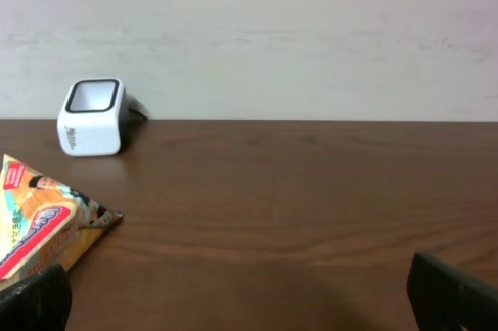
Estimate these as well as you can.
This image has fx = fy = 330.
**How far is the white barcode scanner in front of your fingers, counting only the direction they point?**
15.0 in

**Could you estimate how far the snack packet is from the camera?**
11.3 in

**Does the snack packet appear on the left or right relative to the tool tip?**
left

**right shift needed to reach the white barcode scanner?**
no

